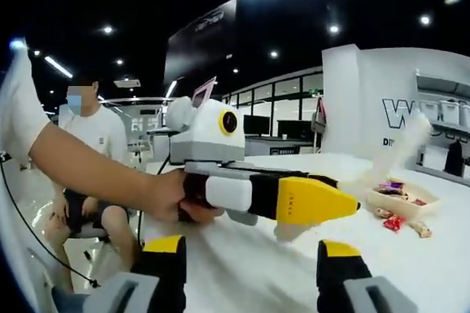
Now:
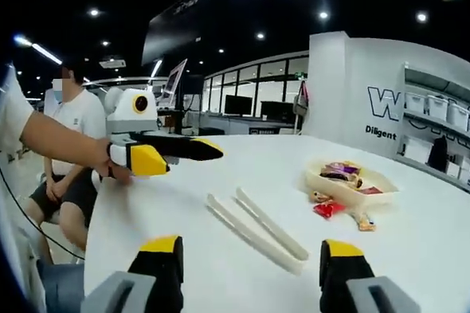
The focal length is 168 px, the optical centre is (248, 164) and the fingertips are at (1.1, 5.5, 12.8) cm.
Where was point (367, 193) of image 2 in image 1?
[419, 204]
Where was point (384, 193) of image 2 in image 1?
[430, 204]
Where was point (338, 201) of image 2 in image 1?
[399, 214]
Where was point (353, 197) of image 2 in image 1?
[410, 210]
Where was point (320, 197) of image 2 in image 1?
[384, 213]
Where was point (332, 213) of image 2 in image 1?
[400, 225]
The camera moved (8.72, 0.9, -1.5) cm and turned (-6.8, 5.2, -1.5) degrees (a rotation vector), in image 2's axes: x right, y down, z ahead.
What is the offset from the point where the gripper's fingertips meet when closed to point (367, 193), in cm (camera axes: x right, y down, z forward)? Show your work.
Same point in image 1: (419, 204)
Lens distortion: too large to triangulate
Depth by eye: about 23.2 cm
Right of the camera: about 20.3 cm
Down from the camera: about 4.9 cm
From the fingertips = (right, down, depth) - fingertips = (20.3, 4.9, 23.2) - (1.1, 5.5, 12.8) = (19.2, -0.6, 10.4) cm
If I closed now, would that point be between the fingertips? no
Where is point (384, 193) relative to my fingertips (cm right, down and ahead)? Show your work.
Same point in image 1: (430, 204)
Lens distortion: too large to triangulate
Depth by eye: about 19.5 cm
Right of the camera: about 21.0 cm
Down from the camera: about 4.6 cm
From the fingertips = (right, down, depth) - fingertips = (21.0, 4.6, 19.5) - (1.1, 5.5, 12.8) = (19.9, -0.9, 6.7) cm
If I closed now, would that point be between the fingertips? no
